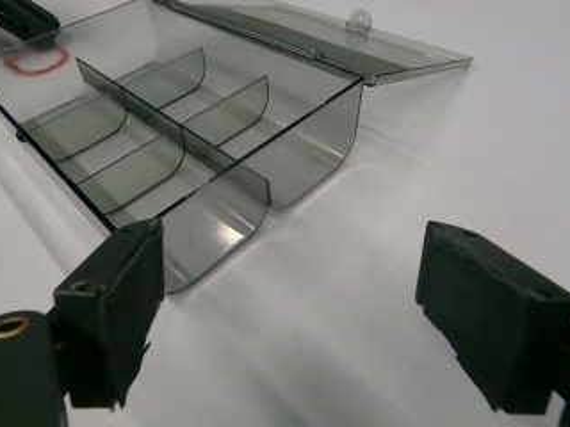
### Depth estimate for the spot at pixel (358, 338), please. Round it.
~14 cm

### between the spot at pixel (503, 173) and the spot at pixel (120, 283) which is further from camera
The spot at pixel (503, 173)

### Compute the depth of the spot at pixel (399, 381) in camera coordinates. Round it.
~13 cm

### Work out how far the spot at pixel (294, 249) is from the camera's viewpoint. Round it.
~17 cm

